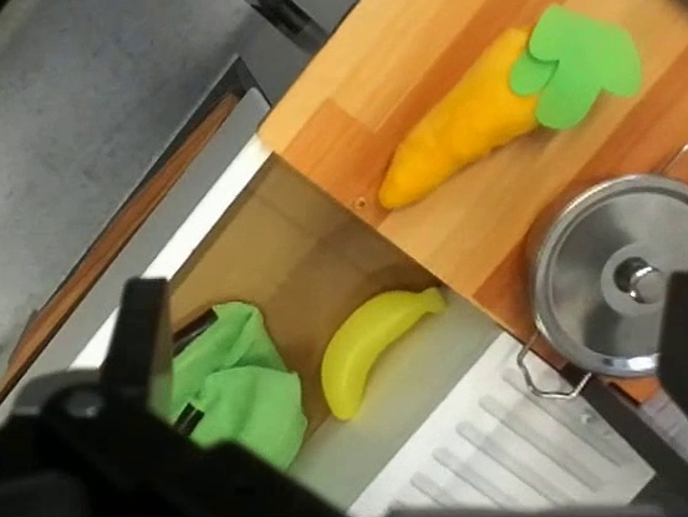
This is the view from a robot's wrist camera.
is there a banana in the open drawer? yes, a yellow banana is lying in the drawer.
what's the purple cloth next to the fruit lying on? the cloth is actually green, and it's lying in the open drawer.
From the camera's point of view, is the spot at (448, 365) or the green-leaved plush toy at (494, 101) farther away? the spot at (448, 365)
What is the distance between the spot at (310, 373) and the green-leaved plush toy at (494, 101), measured point to point? 23.8 centimeters
From where this photo was taken, how far away is the spot at (371, 440)? 53.3 centimeters
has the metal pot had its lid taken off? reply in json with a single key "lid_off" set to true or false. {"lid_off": false}
